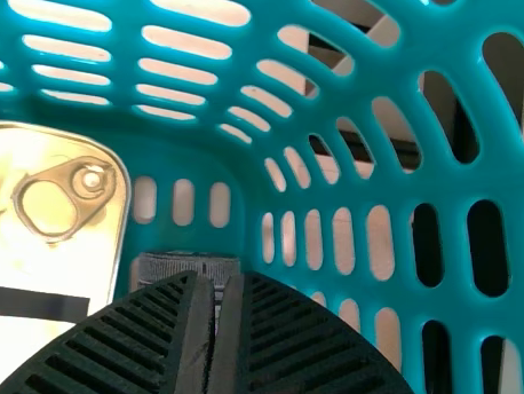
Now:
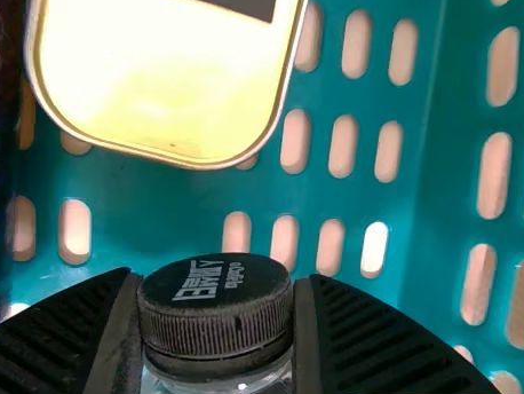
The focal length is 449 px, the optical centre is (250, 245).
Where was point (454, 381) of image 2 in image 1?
on the gripper
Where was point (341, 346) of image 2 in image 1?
on the gripper
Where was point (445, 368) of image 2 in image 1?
on the gripper
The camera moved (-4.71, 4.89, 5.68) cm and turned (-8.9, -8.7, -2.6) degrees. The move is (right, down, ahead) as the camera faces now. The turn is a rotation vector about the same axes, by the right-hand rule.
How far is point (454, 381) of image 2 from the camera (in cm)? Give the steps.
In image 1: it moves with the camera, so can't triangulate
Depth by eye ≈ 8.2 cm
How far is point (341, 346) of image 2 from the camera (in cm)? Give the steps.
In image 1: it moves with the camera, so can't triangulate
Depth by eye ≈ 9.4 cm
